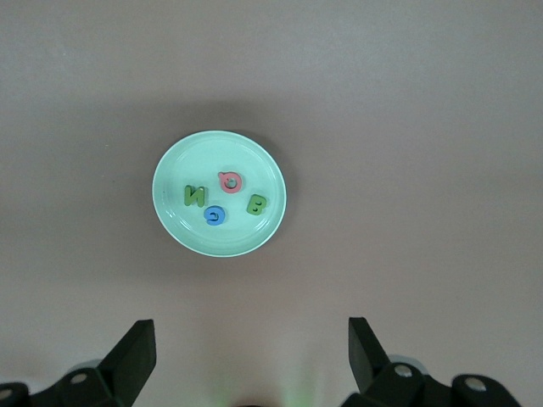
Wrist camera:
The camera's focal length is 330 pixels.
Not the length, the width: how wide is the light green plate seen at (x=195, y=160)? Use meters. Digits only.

0.197

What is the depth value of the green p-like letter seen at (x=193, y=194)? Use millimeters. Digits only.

502

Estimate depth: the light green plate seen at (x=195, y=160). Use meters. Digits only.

0.487

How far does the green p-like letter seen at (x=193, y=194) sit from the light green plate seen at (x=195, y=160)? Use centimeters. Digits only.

5.3

